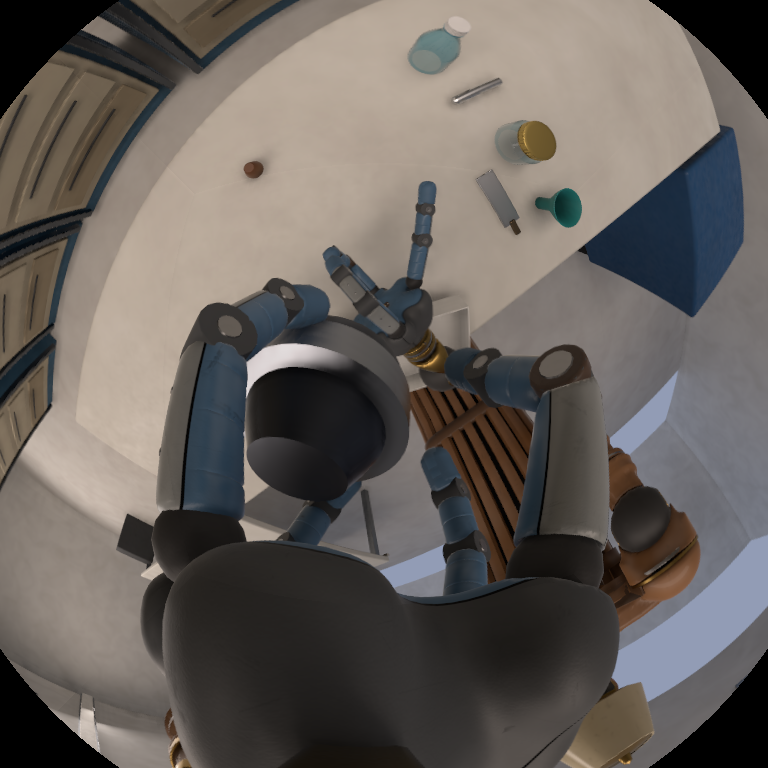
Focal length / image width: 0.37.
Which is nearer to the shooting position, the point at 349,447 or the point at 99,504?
the point at 349,447

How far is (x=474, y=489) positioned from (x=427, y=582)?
646.0 centimetres

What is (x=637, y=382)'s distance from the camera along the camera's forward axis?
257.8cm

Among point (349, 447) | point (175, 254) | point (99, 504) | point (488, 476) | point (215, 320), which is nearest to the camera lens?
point (215, 320)

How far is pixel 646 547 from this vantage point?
275 mm

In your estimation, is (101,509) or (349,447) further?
(101,509)

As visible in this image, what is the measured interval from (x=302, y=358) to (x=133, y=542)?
4.478 m

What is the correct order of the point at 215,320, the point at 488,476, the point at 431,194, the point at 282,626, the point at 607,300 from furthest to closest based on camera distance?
the point at 607,300, the point at 488,476, the point at 431,194, the point at 215,320, the point at 282,626

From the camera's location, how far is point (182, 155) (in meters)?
0.282

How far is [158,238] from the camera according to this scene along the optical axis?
0.360m

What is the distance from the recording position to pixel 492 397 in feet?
0.362

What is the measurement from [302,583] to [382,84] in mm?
586

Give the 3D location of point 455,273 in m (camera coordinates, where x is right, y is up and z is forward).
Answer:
(0.144, 0.223, 0.525)

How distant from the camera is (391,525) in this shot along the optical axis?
324.3 cm

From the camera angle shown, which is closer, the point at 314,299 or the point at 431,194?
the point at 314,299

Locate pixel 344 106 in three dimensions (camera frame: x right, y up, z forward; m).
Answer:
(-0.065, 0.460, 0.300)

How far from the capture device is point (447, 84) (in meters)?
0.285

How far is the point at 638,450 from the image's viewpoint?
12.994ft

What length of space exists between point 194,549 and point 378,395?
102 millimetres

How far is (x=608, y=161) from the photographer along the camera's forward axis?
37.1cm

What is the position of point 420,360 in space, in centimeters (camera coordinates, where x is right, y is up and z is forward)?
(5.7, 3.6, 43.2)

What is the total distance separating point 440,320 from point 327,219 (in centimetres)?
29.7

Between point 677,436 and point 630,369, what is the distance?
3483mm
